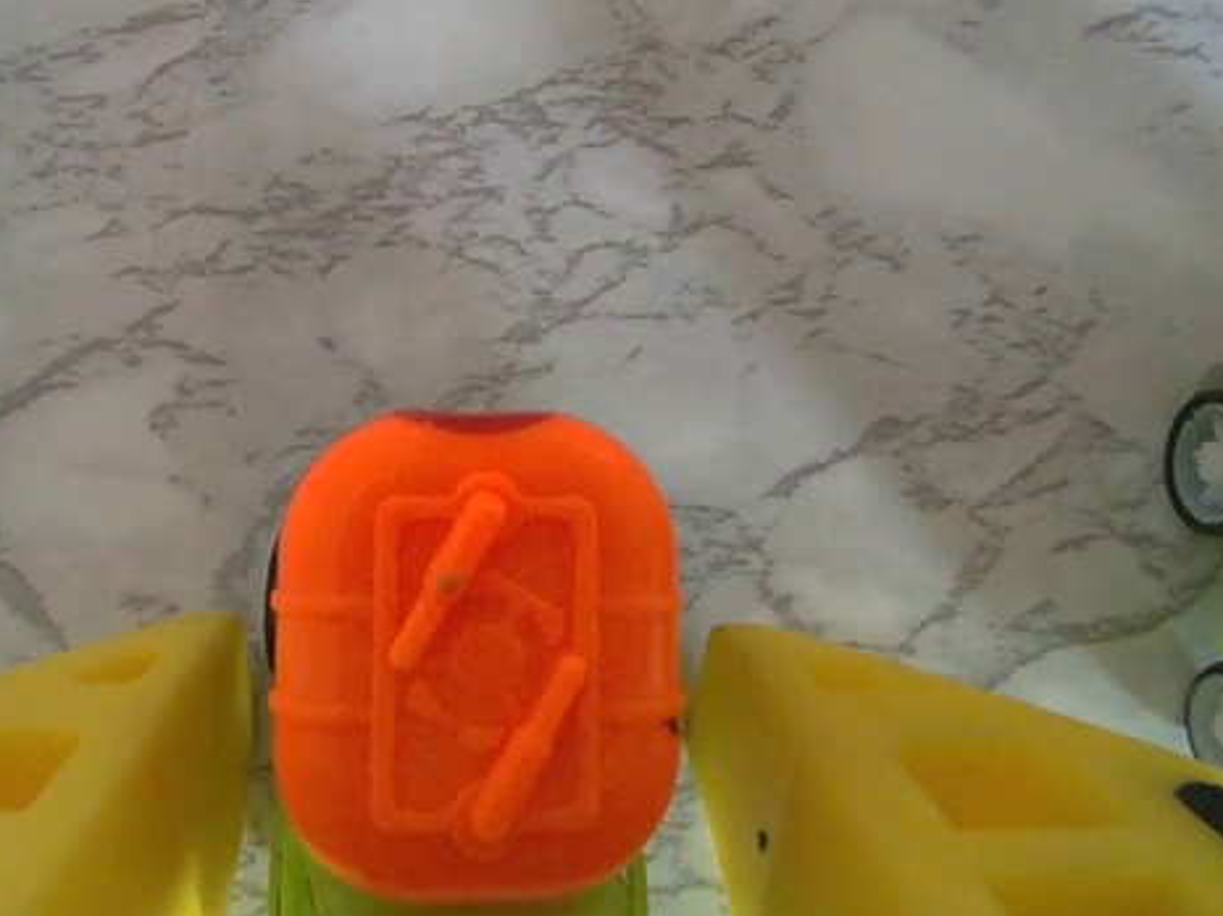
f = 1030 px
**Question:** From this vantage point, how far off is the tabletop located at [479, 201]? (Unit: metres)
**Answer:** 0.100

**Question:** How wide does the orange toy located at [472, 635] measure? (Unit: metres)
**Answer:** 0.028

